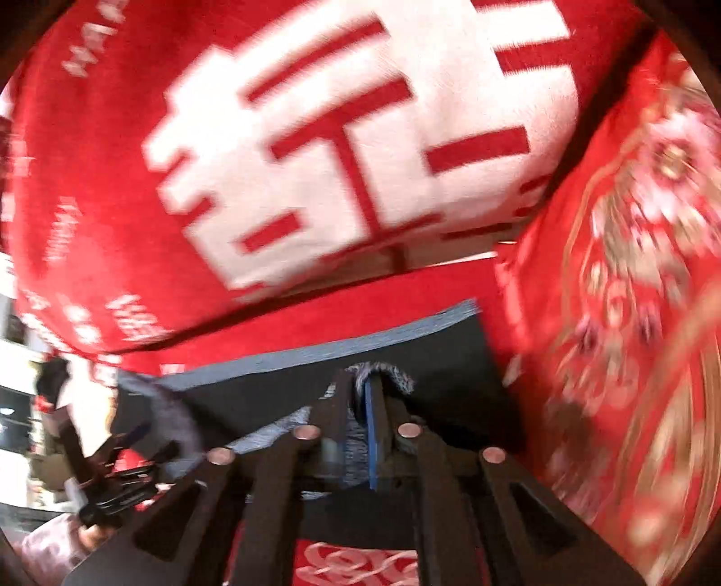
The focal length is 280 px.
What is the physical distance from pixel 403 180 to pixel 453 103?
7.3 cm

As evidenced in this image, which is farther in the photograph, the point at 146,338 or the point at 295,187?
the point at 146,338

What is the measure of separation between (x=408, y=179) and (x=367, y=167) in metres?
0.033

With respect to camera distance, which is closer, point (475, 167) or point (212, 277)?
point (475, 167)

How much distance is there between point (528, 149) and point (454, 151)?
0.212ft

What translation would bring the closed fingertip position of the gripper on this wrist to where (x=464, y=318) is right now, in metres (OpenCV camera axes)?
(0.104, -0.022, 0.137)

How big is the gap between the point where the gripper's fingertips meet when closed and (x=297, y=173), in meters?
0.156

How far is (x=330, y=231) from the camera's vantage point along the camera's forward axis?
234mm

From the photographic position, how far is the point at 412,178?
197mm

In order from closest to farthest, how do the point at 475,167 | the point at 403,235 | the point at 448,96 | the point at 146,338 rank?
the point at 448,96 → the point at 475,167 → the point at 403,235 → the point at 146,338

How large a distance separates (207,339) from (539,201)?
0.466m

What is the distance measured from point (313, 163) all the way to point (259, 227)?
7.7 cm

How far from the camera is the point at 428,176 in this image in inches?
7.68

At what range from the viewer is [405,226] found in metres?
0.238

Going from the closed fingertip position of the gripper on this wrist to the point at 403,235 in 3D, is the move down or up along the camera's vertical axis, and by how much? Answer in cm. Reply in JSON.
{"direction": "up", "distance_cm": 9.9}

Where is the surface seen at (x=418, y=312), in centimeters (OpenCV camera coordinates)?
(6.3, 0.9, 29.4)

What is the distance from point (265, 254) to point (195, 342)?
0.249 meters

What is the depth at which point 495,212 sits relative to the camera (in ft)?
0.763

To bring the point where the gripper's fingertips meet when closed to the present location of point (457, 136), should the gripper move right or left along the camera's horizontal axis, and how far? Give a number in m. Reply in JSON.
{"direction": "right", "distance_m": 0.070}

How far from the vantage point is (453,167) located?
187 mm

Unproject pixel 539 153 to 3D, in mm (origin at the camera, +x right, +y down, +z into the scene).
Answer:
(147, -121, 167)

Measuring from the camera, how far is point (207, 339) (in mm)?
383

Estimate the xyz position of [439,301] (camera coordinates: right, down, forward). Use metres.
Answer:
(0.085, -0.002, 0.288)

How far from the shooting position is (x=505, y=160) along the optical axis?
6.98 inches

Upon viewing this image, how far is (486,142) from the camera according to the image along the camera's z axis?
16.7 cm

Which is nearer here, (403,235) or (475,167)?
(475,167)

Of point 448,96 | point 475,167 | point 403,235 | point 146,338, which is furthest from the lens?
point 146,338
